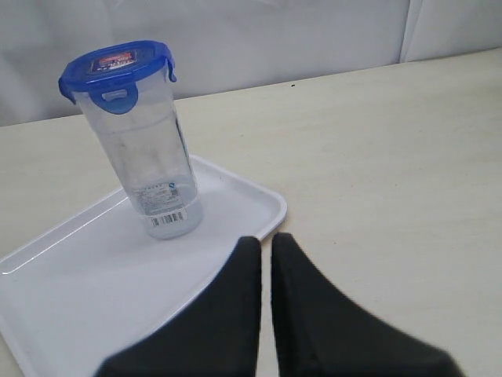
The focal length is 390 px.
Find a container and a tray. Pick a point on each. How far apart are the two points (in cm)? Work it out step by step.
Container: pixel (153, 157), depth ≈ 31.3 cm
Tray: pixel (71, 291), depth ≈ 35.2 cm
Gap across the image ≈ 14.5 cm
Depth gap = 35.2 − 31.3 = 3.9 cm
Distance = √(gap across the image² + depth gap²) = √(14.5² + 3.9²) = 15.0 cm
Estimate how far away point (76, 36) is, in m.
0.63
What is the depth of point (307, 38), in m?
0.65
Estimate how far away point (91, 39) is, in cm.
63.2
